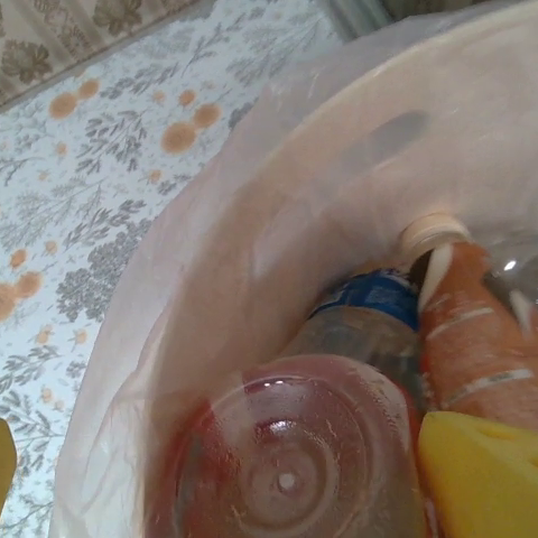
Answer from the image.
(1) Which image half, right or left, should the arm drop a lid in so it shares a side with the blue label at 370,303?
Solution: right
(2) Should a rope on the pale cap at 435,231 be pulled rightwards to centre it in the frame?
Solution: no
